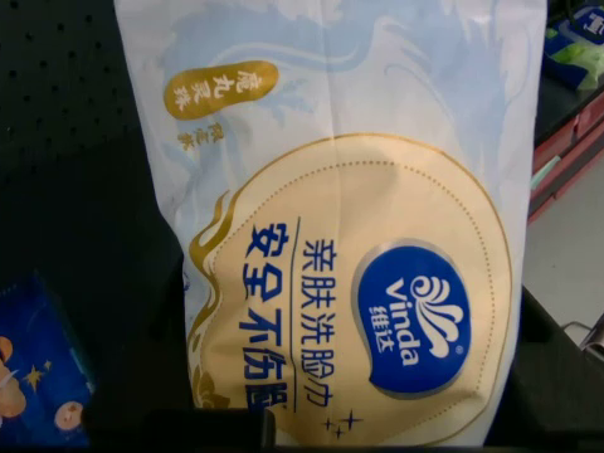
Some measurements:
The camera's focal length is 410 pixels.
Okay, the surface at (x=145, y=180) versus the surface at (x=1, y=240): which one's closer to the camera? The surface at (x=1, y=240).
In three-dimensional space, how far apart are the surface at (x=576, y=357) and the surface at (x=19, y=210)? approx 17.1 in
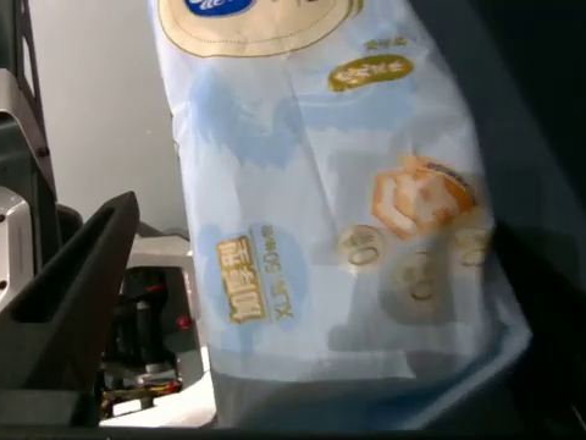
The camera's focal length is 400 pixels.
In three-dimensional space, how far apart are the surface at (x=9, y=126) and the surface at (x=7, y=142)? approx 0.6 in
